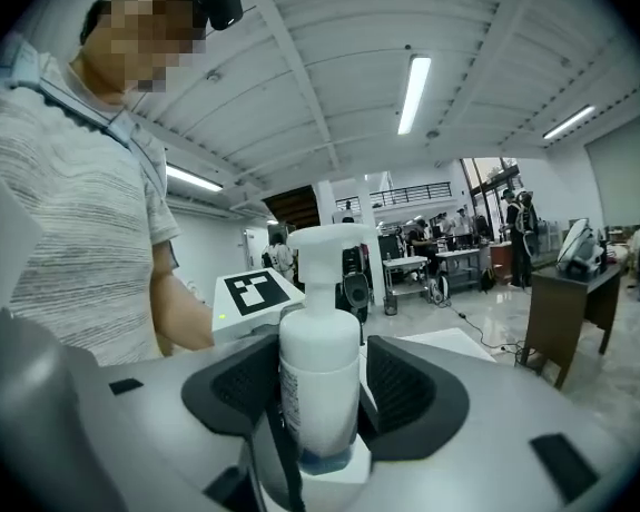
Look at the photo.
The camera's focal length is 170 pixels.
> What distance is there between point <430, 134> and the bottle seen at <318, 371>? Tell me briefly.
Looks like 9.4 ft.
> Could you estimate how far point <259, 225> is from the camera? Tell me briefly.
I'd say 18.3 ft.
> Tell me the distance from the viewpoint to point <455, 145>. Tell me briefly.
Looks like 8.1 ft.
> What is the Euclidean distance between point <455, 145> and point <259, 225>? Tell me briefly.
Best guess: 19.2 ft.
> Which one is more distant from the lens: point <412, 237> or the bottle seen at <318, 371>? Tell me briefly.
Point <412, 237> is deeper.
